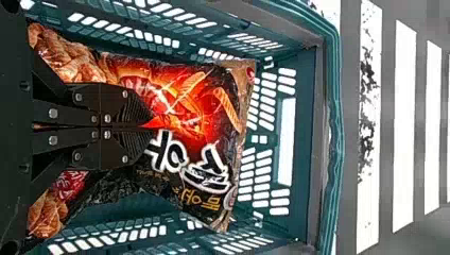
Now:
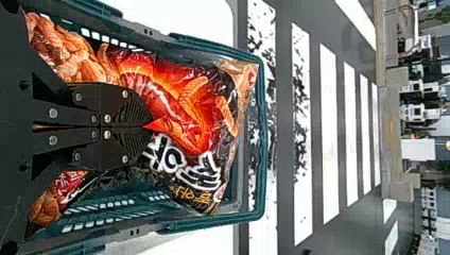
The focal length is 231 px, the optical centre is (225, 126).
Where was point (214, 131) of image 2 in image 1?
moved
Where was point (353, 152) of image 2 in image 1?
[435, 150]
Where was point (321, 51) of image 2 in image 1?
[397, 29]
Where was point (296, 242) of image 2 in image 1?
[358, 250]
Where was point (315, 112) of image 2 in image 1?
[387, 102]
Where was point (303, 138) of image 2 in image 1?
[370, 133]
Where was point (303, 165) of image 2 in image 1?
[369, 163]
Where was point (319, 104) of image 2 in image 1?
[393, 93]
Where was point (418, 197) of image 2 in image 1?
out of view
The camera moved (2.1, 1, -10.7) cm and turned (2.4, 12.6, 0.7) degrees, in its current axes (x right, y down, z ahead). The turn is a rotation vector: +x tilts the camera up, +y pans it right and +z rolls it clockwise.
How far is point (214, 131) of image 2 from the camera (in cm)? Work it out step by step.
In image 1: it moved, so can't triangulate
Depth by eye: about 25.6 cm
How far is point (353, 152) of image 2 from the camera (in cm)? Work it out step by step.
In image 1: (435, 150)
Lens distortion: small
With the camera's turn undone = (435, 150) rotated by (-2.4, -12.6, -0.7) degrees = (358, 154)
Disparity in x = 358 - 353 = 5 px, too small to triangulate
Depth by eye: about 383.2 cm
